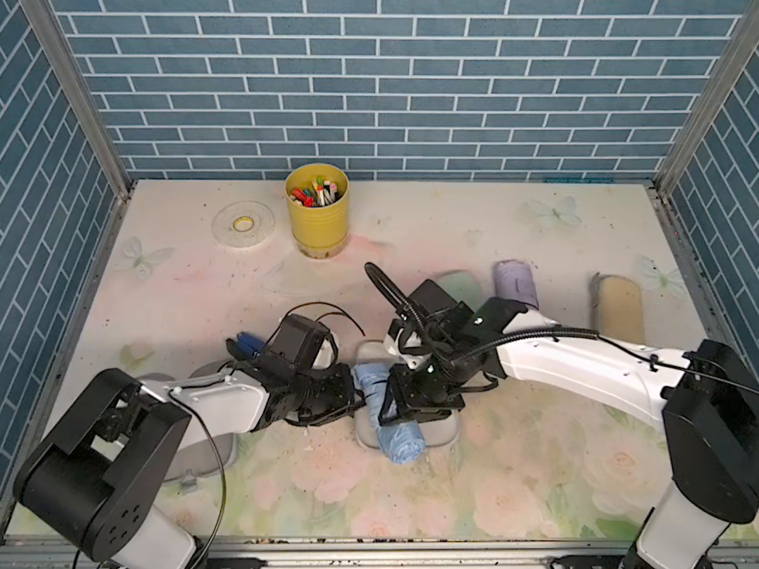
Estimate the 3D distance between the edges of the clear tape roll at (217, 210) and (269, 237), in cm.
12.8
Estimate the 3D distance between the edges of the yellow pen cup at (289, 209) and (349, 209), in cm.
10.6
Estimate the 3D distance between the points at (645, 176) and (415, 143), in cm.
53.0
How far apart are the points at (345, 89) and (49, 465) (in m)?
0.81
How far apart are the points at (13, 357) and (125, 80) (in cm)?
52.4
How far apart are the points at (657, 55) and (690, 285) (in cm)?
43.7
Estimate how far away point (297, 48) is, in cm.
102.0
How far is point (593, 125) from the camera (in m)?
1.16
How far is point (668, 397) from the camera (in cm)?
47.6
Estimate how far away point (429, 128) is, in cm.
115.8
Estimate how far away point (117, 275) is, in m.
1.09
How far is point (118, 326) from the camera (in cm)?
102.2
